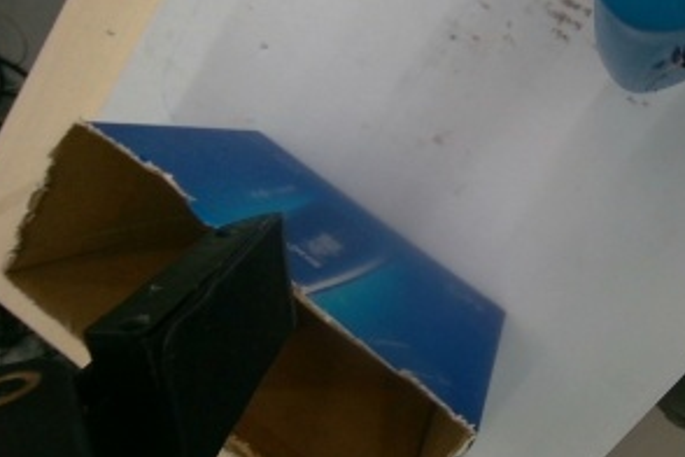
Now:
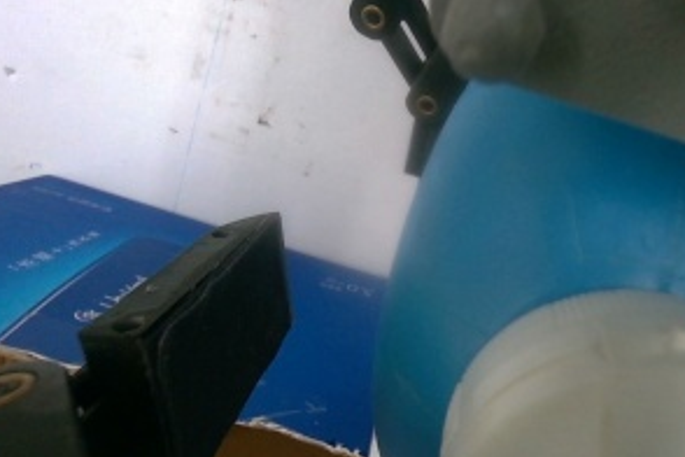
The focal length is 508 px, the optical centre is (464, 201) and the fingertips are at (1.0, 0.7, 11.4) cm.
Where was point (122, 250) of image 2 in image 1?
[310, 207]
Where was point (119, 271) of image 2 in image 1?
[304, 225]
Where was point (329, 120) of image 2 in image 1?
[492, 155]
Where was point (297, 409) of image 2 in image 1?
[432, 375]
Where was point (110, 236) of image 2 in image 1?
[302, 194]
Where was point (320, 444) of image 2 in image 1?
[447, 408]
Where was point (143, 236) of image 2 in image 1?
[322, 202]
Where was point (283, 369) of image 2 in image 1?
[421, 342]
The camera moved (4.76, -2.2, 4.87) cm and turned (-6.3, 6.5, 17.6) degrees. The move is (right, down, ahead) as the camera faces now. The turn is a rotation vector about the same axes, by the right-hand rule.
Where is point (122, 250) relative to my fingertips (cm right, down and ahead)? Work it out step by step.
Match in image 1: (310, 207)
Lens distortion: small
With the camera's turn undone = (310, 207) rotated by (6.3, -6.5, -17.6) degrees = (246, 208)
Parallax in x = 246 - 122 = 124 px
Pixels from centre = 246 - 464 = -218 px
Depth = (focal length * move right - pixels from centre * move ahead) / parallax = (508 * 4.76 - (-218) * 4.87) / 124 = (2418.08 - (-1061.66)) / 124 = 3479.74 / 124 = 28.1 cm
Right of the camera: about -19.1 cm
Down from the camera: about 2.8 cm
Offset = (right, down, depth) - fingertips = (-19.1, 2.8, 28.1) - (1.0, 0.7, 11.4) = (-20.1, 2.1, 16.7) cm
Would closing now pinch that exact spot? no
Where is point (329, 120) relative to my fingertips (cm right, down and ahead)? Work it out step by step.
Match in image 1: (492, 155)
Lens distortion: small
With the camera's turn undone = (492, 155) rotated by (6.3, -6.5, -17.6) degrees = (411, 101)
Parallax in x = 411 - 329 = 82 px
Pixels from centre = 411 - 464 = -53 px
Depth = (focal length * move right - pixels from centre * move ahead) / parallax = (508 * 4.76 - (-53) * 4.87) / 82 = (2418.08 - (-258.11)) / 82 = 2676.19 / 82 = 32.6 cm
Right of the camera = (x - centre x) * depth / focal length = (329 - 464) * 32.6 / 508 = -8.7 cm
Down from the camera = (y - centre y) * depth / focal length = (120 - 201) * 32.6 / 508 = -5.2 cm
Offset = (right, down, depth) - fingertips = (-8.7, -5.2, 32.6) - (1.0, 0.7, 11.4) = (-9.7, -5.9, 21.2) cm
Would closing now pinch that exact spot? no
